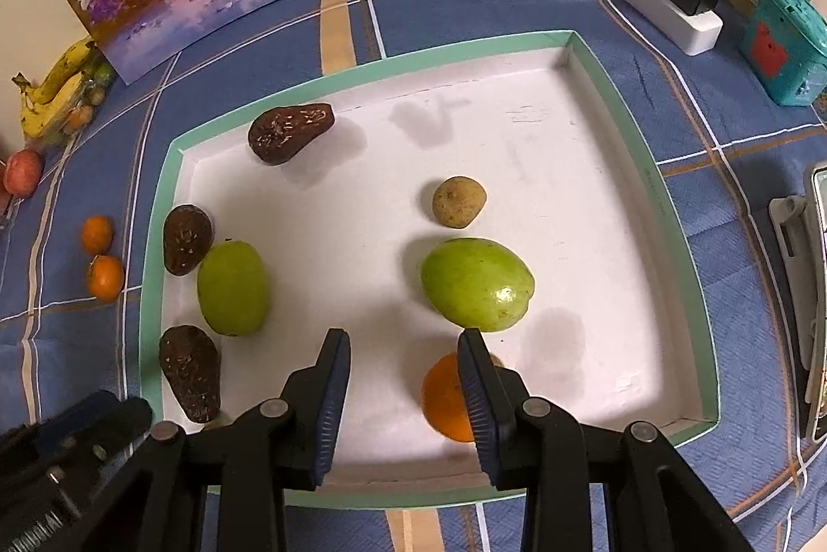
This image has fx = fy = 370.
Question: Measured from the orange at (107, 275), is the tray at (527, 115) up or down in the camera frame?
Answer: up

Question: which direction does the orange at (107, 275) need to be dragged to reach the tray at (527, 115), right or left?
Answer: right

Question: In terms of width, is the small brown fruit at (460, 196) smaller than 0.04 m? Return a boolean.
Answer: True

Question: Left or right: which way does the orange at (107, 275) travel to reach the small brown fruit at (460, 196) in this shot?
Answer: right

